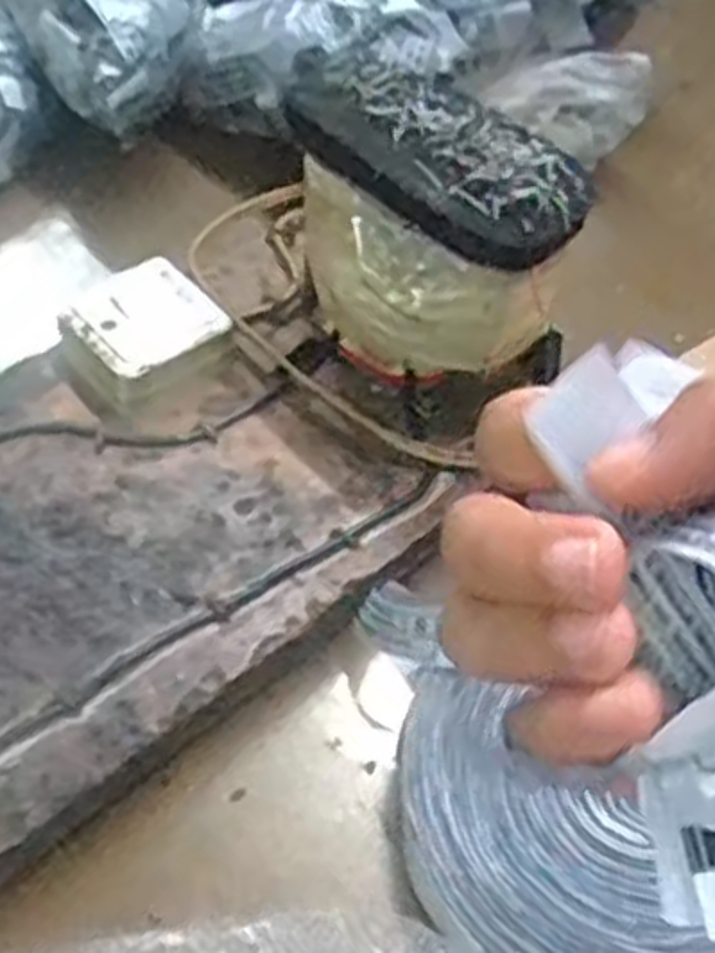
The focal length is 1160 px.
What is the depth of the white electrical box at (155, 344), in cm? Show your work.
Edge pixels: (80, 394), (217, 305)
True span ≈ 5.7 cm
Apparent span = √((217 − 80)² + (394 − 305)²) = 163 px
Distance = focal length × true span / apparent span = 1160 × 5.7 / 163 = 40.6 cm
